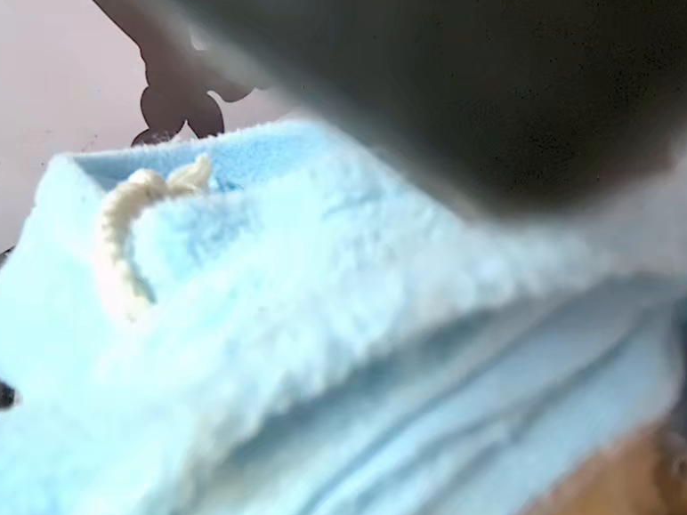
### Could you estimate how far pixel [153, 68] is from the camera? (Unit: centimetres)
59.8 centimeters

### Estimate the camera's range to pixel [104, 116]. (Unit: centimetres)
60.1 centimeters

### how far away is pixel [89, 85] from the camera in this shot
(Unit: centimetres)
58.6 centimeters

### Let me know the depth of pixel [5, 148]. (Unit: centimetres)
58.3 centimeters

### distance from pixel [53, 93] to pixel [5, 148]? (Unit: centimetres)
6.5 centimeters

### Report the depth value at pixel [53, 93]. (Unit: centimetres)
57.8 centimeters

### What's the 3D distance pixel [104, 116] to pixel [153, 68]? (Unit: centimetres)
6.4 centimeters

